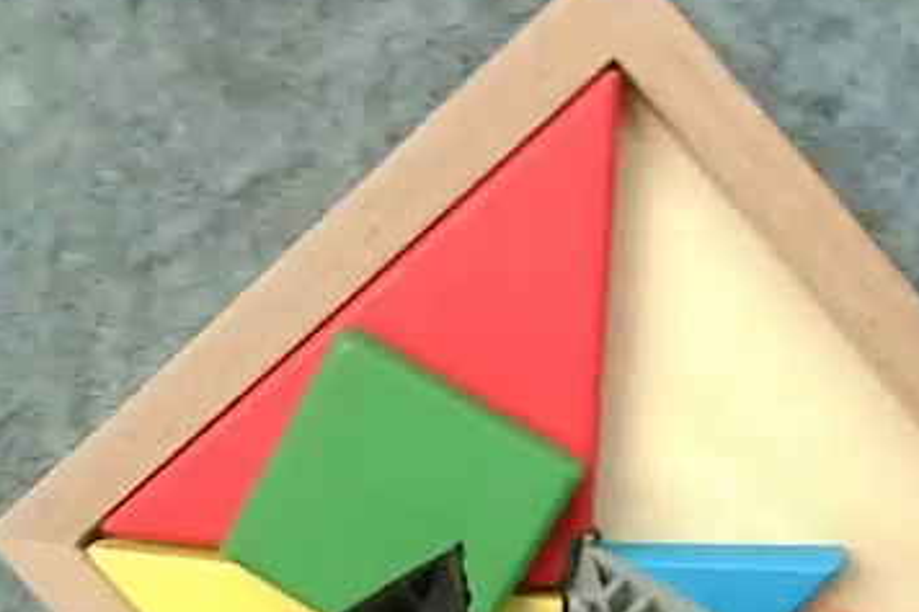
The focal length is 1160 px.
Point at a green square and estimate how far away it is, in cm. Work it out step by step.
Pixel: (388, 468)
Endpoints: (282, 437), (520, 577)
Size in the image = √((520 − 282)² + (577 − 437)²) = 276 px
Physical size ≈ 3.6 cm
Distance = focal length × physical size / size in the image = 1160 × 3.6 / 276 = 15.1 cm
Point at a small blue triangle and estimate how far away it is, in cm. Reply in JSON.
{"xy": [749, 584], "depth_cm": 15.4}
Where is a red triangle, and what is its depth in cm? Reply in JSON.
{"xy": [491, 298], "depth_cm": 15.2}
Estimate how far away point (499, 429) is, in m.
0.15
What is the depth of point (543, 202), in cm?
14.9
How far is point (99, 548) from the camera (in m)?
0.16
